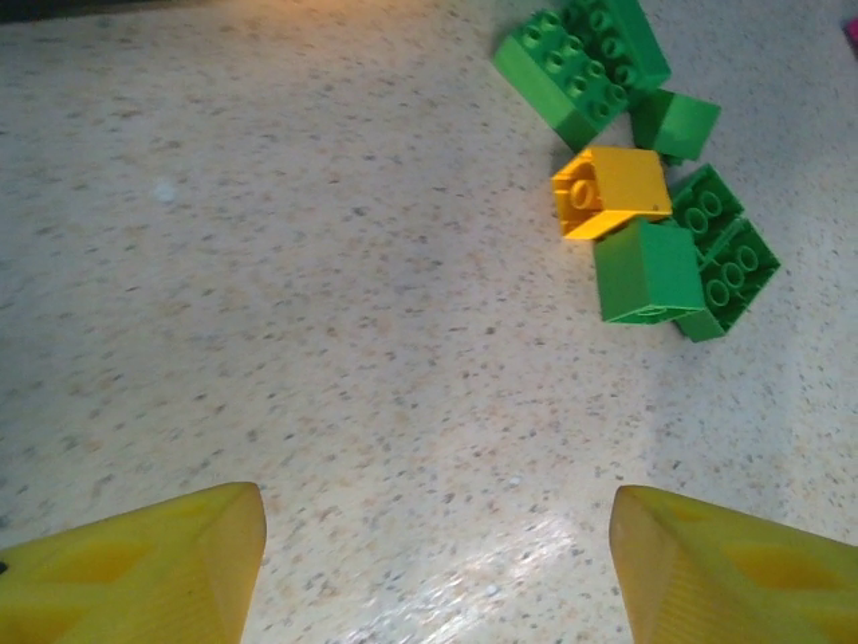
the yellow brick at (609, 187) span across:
49 millimetres
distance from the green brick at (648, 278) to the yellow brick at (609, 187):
43 millimetres
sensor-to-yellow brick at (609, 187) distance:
226 millimetres
